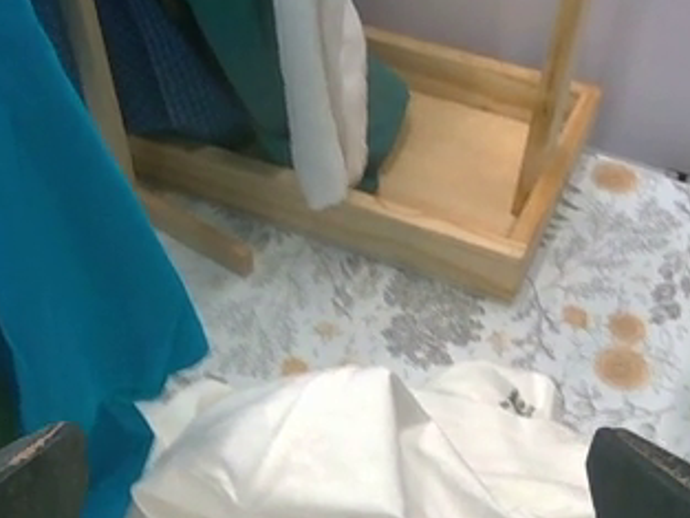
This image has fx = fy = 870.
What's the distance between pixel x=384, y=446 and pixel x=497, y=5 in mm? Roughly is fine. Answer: 505 mm
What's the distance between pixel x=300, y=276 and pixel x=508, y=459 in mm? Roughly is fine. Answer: 244 mm
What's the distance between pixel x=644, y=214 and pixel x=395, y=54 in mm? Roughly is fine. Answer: 277 mm
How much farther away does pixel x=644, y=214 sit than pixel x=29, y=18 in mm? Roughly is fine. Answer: 478 mm
